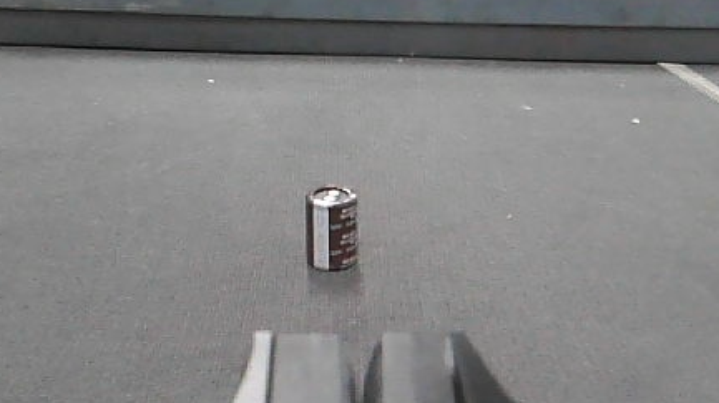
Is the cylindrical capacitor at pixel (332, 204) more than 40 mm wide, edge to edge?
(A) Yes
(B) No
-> B
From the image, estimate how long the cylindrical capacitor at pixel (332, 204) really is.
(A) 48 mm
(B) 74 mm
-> A
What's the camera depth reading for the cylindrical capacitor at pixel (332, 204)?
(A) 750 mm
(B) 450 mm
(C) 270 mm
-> B
